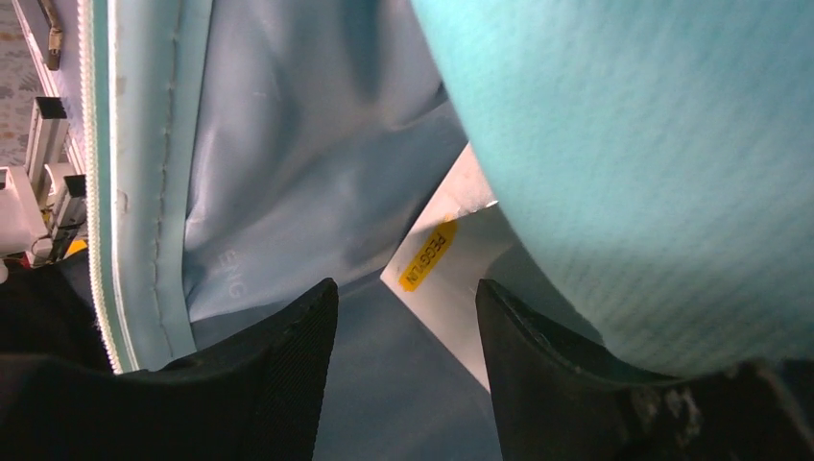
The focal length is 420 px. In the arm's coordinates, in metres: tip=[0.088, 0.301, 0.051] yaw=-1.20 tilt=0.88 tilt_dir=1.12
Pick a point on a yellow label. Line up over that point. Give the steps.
Yellow label: pixel (450, 228)
Going straight down, the gripper lands at: (440, 271)
Gap right in the picture ≈ 0.004 m
Gap up in the picture ≈ 0.019 m
Picture right, in the arm's axes = (cos(yaw), sin(yaw)) = (cos(-1.20), sin(-1.20)) = (0.362, -0.932)
Picture up, in the arm's axes = (-sin(yaw), cos(yaw)) = (0.932, 0.362)
Move = gap right · picture right + gap up · picture up = 0.004 · (0.362, -0.932) + 0.019 · (0.932, 0.362) = (0.019, 0.003) m
Target = tip + move = (0.088, 0.301) + (0.019, 0.003) = (0.107, 0.304) m
Distance to move = √(0.019² + 0.003²) = 0.019 m
Lined up before moving (within 0.02 m)? 0.019 < 0.02, so yes
